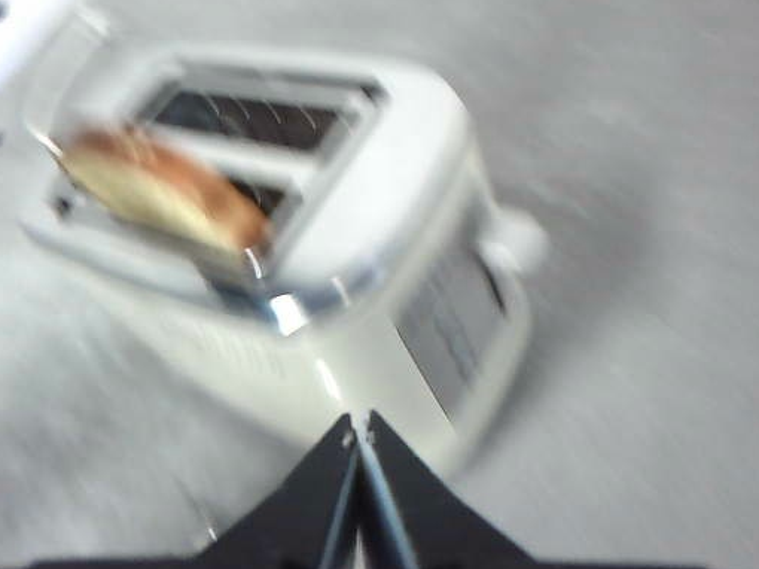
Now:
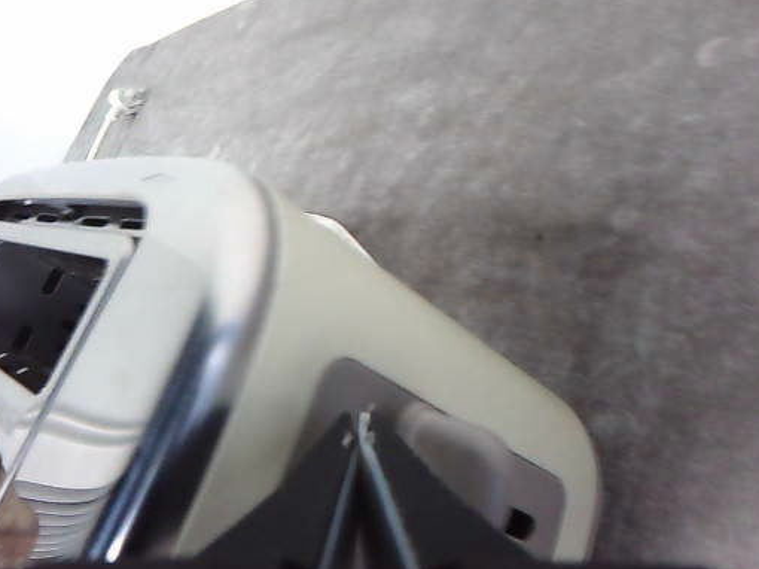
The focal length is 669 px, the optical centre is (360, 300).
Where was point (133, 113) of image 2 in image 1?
[113, 43]
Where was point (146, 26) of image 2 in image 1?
out of view
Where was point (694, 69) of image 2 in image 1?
[600, 122]
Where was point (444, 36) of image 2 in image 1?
[436, 61]
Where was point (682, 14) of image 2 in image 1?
[597, 90]
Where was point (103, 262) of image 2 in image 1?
[357, 109]
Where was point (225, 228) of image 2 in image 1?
[450, 103]
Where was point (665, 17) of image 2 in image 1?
[588, 89]
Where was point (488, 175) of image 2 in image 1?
hidden
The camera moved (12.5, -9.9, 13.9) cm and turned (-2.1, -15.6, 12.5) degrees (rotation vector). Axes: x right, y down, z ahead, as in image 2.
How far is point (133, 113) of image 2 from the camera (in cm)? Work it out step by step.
Match in image 1: (113, 43)
Lens distortion: small
Without the rotation = (113, 43) rotated by (2.1, 15.6, -12.5) degrees = (254, 71)
Parallax in x = 254 - 133 = 121 px
Pixels from centre = 254 - 360 = -106 px
Depth = (focal length * move right - pixels from centre * move ahead) / parallax = (669 * 12.5 - (-106) * 13.9) / 121 = (8362.5 - (-1473.4)) / 121 = 9835.9 / 121 = 81.3 cm
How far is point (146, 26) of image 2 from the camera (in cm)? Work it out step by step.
Match in image 1: out of view, so can't triangulate
Depth by eye ~ 79.0 cm
